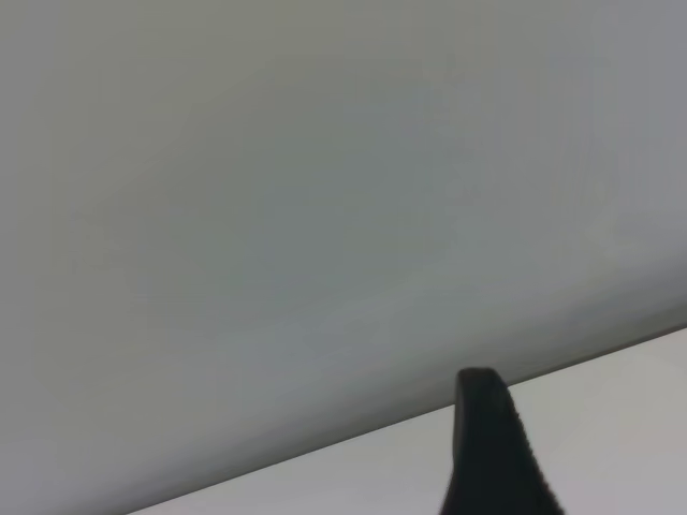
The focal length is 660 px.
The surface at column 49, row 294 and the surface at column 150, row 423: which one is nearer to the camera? The surface at column 49, row 294 is closer to the camera.
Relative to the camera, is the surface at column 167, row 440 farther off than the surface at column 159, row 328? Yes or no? yes
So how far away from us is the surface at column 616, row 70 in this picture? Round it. Looks like 41 cm.
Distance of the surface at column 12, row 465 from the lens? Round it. Its depth is about 55 cm.
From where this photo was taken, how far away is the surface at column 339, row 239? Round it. Looks like 45 cm.
